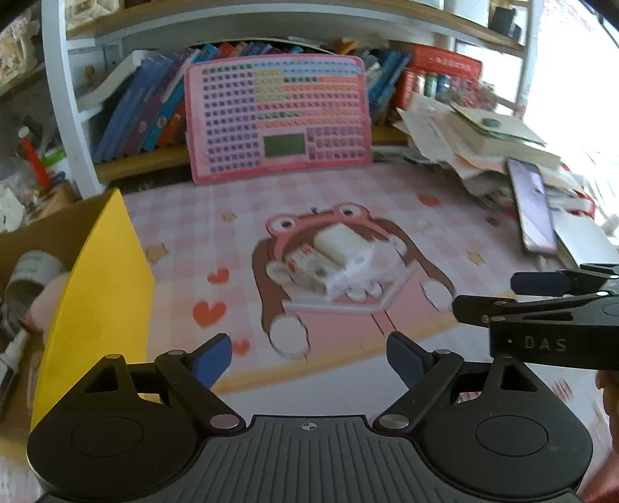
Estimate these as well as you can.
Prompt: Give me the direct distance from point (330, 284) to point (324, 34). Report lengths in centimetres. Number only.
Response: 60.7

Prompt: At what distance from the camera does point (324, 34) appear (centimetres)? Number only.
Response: 51.3

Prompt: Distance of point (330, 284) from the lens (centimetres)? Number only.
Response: 28.2

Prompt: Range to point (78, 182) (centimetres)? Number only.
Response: 38.7

